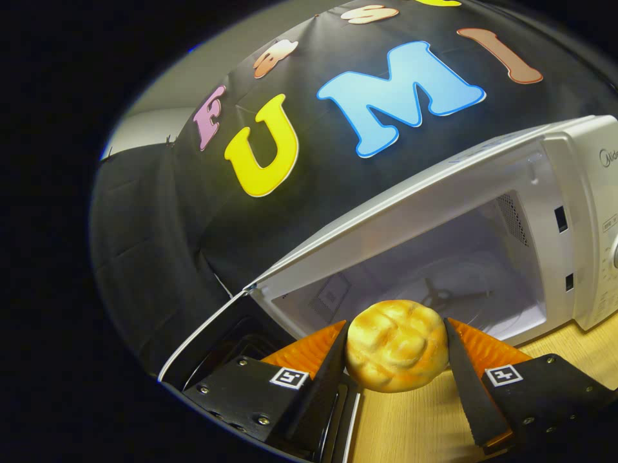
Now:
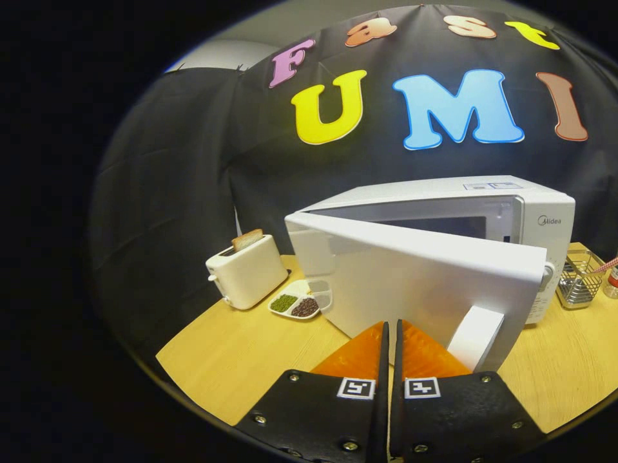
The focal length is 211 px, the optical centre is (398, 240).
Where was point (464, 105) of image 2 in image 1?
[403, 85]
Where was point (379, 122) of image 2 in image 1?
[319, 142]
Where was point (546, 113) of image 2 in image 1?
[489, 64]
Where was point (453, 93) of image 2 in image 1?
[385, 77]
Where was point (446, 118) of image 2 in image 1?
[392, 106]
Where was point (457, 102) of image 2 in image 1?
[394, 85]
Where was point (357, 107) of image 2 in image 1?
[290, 136]
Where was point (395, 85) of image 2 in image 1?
[320, 94]
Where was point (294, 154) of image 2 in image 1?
[251, 214]
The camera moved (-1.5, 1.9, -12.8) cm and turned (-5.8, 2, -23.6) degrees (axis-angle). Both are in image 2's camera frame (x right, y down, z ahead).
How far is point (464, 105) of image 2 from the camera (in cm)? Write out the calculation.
Match in image 1: (403, 85)
Lens distortion: too large to triangulate
Depth ≈ 45.9 cm
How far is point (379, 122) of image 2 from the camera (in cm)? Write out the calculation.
Match in image 1: (319, 142)
Lens distortion: too large to triangulate
Depth ≈ 54.9 cm
